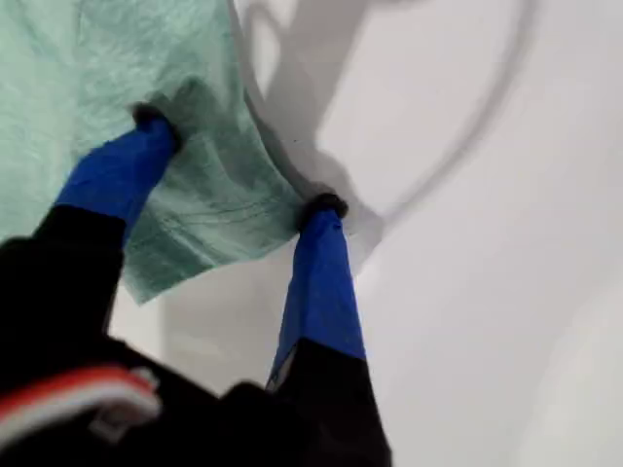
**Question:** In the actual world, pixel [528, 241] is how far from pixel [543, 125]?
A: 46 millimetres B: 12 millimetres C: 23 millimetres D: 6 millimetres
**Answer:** A

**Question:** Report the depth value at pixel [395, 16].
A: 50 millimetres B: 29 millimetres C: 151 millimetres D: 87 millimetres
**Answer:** C

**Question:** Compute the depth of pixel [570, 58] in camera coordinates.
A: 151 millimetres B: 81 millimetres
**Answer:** A

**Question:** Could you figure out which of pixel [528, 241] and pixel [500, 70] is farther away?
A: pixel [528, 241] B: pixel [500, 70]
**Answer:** A

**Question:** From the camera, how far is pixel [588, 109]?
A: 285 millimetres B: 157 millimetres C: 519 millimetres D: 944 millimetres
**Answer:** B

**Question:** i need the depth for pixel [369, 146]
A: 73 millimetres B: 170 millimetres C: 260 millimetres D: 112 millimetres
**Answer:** B

